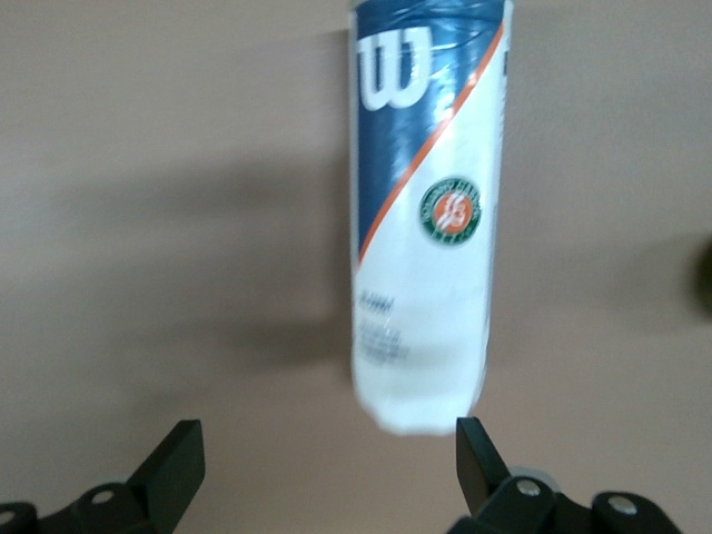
Q: Give the depth of the point at <224, 480> relative to the camera. Round it.
A: 30 centimetres.
Q: Depth of the point at <679, 144> from the viewer? Round it.
A: 26 centimetres.
Q: The point at <678, 157> is how far from the camera? Round it.
A: 26 centimetres.
Q: How far from the camera would you say the point at <177, 273> is? Round it.
A: 27 centimetres.
Q: Tell me the distance from the camera to the point at <116, 120>. Round it.
A: 24 centimetres.
Q: Identify the one closer to the camera: the point at <402, 335> or the point at <224, 401>.
A: The point at <402, 335>.
Q: Give an estimate of the distance between the point at <402, 335> and the point at <224, 401>. Round it.
A: 15 centimetres.
Q: Could you tell me how far apart the point at <678, 157> and the point at <177, 273> really are? Round it.
A: 31 centimetres.
